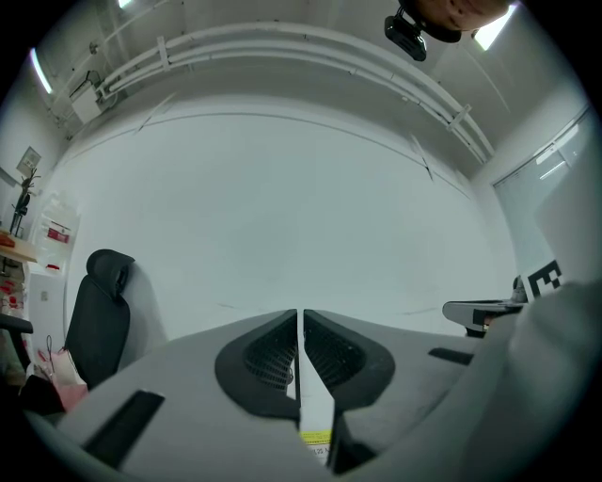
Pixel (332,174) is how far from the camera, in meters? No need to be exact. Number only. 0.66
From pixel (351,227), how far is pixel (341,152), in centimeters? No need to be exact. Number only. 48
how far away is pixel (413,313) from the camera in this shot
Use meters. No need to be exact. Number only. 0.50
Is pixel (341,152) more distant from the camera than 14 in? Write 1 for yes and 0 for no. 1
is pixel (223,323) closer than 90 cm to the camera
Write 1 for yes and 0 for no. 1
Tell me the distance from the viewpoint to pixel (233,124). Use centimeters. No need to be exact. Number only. 69
